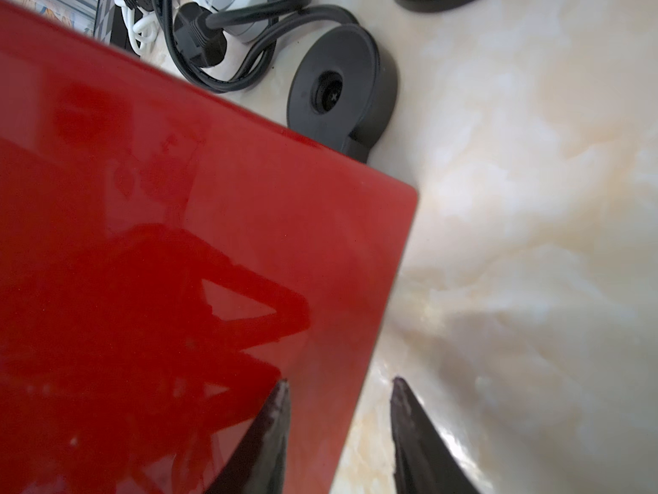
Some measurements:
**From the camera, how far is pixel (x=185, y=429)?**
Roughly 8.2cm

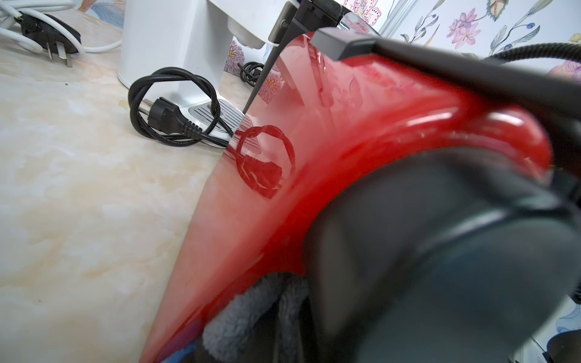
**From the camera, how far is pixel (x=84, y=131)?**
Roughly 21.5cm

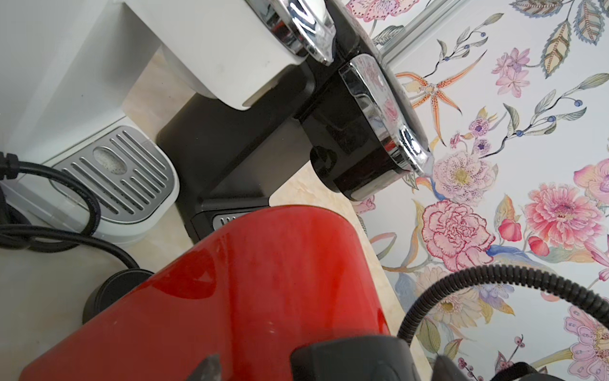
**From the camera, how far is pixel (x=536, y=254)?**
Roughly 58.3cm

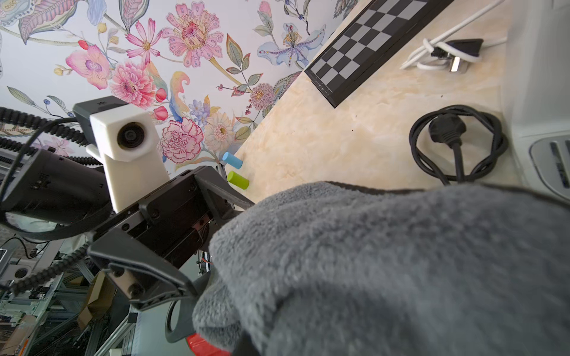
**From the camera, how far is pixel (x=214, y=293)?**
Roughly 7.6cm

